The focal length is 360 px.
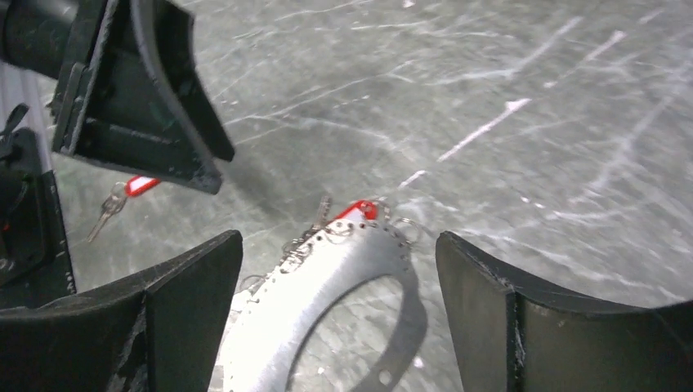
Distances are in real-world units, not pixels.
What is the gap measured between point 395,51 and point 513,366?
13.59 inches

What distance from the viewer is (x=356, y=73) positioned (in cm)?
36.5

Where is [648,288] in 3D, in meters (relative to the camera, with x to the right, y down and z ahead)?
(0.195, 0.062, 0.231)

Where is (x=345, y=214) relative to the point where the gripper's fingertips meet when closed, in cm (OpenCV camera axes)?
(-0.1, -0.2, 14.9)

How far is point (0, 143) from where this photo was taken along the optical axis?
41.2cm

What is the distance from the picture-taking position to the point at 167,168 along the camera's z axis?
0.212 meters

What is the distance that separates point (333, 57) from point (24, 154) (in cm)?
36.7

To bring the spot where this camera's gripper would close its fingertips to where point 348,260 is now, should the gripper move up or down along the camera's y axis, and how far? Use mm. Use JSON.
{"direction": "down", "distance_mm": 34}

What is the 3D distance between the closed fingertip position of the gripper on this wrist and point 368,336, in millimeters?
134

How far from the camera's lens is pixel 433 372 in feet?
0.770

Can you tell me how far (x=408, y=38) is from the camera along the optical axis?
0.372m

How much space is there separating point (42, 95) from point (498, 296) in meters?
0.601

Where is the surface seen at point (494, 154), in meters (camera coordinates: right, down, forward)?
(0.118, -0.033, 0.295)

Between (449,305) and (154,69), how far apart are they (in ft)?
0.610

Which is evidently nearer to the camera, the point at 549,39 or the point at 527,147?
the point at 527,147

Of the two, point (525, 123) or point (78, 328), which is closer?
point (78, 328)

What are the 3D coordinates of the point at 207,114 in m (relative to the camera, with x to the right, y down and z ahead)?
(-0.121, -0.066, 0.293)

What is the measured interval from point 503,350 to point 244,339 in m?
0.232

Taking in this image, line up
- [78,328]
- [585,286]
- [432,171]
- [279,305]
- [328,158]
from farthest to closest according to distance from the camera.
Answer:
1. [328,158]
2. [432,171]
3. [279,305]
4. [585,286]
5. [78,328]

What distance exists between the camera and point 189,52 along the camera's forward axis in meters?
0.276

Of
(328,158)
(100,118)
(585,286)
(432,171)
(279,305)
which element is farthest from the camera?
(328,158)

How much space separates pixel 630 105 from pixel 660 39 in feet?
0.261

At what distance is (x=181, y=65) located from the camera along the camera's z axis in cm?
27.6

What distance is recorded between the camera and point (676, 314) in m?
0.042

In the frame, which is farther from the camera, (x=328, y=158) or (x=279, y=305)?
(x=328, y=158)

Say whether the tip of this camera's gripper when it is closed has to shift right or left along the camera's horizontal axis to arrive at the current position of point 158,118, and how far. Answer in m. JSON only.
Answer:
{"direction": "left", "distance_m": 0.105}

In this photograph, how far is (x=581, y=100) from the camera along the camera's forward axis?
30.0 centimetres
